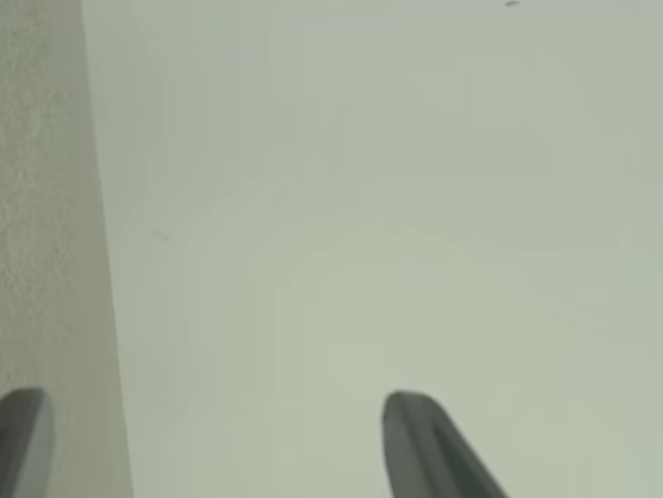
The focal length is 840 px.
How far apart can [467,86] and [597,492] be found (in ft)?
1.16

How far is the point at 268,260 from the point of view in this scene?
26.33 inches

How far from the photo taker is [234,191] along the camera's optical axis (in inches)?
25.40

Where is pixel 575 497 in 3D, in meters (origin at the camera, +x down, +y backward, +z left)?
(0.207, -0.705, -0.202)

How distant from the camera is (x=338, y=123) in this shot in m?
0.63

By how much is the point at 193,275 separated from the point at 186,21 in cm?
19.3

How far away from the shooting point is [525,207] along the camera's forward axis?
26.28 inches

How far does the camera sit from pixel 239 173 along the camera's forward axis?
639 millimetres

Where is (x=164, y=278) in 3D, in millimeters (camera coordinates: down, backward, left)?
(23, -669, 136)

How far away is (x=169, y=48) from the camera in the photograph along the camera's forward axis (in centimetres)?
60.0

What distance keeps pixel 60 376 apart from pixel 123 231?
1.062ft

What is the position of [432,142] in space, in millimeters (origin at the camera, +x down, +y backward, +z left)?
(-75, -644, -70)

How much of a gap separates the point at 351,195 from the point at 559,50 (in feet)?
0.56

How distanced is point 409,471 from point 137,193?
56.4 centimetres

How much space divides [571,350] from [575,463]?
9.6 centimetres

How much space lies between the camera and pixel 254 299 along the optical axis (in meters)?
0.68

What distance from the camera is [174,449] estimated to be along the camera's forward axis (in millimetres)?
729

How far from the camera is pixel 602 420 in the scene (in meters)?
0.70
